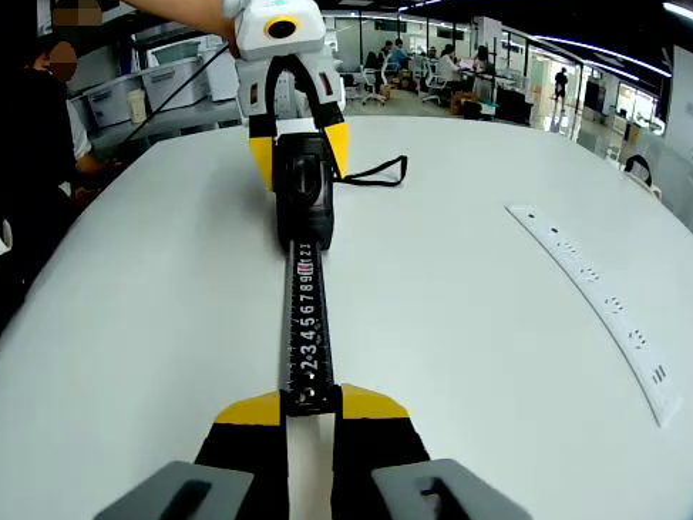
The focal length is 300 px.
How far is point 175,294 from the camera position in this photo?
202 millimetres

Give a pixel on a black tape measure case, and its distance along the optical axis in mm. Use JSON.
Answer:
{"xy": [305, 175], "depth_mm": 208}

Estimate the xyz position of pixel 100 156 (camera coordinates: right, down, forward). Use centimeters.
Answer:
(-105.7, -44.8, 92.4)

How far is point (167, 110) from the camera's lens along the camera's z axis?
110.1cm

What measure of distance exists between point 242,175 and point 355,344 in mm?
289

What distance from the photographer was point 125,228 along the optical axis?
0.27 m

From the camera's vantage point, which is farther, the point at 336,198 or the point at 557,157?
the point at 557,157

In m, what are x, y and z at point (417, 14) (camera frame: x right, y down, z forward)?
(1.566, -4.737, 4.346)

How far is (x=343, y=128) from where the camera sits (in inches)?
9.42

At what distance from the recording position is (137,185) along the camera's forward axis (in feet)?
1.20

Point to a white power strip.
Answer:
(594, 285)

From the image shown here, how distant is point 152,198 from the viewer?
1.078ft

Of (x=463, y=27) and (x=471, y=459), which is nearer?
(x=471, y=459)

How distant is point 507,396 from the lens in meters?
0.15

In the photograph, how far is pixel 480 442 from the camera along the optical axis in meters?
0.13

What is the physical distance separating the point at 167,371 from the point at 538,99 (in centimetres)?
645.9

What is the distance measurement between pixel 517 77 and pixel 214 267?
593.2 centimetres

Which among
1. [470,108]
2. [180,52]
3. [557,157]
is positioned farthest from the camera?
[470,108]

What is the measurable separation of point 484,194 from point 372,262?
7.92 inches
